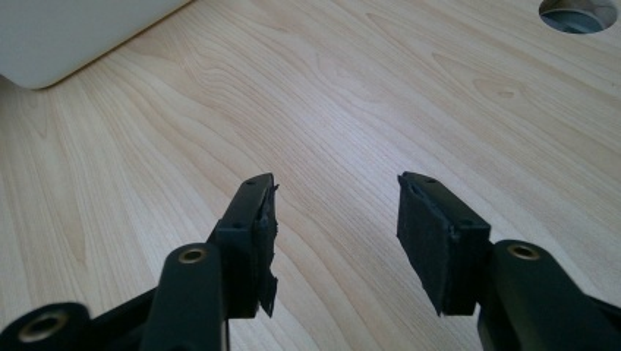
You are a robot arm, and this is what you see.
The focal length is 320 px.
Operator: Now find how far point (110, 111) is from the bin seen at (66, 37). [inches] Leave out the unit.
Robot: 3.3
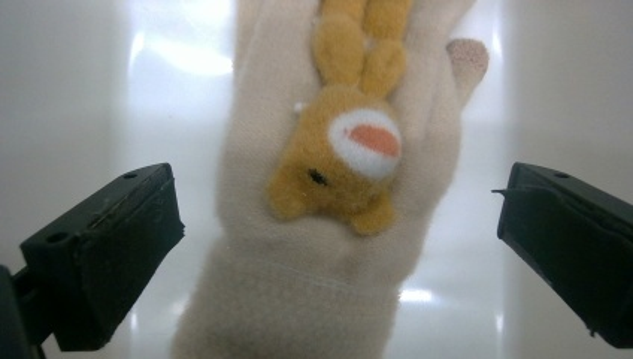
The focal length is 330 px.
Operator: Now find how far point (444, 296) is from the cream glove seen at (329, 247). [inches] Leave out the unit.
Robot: 3.1
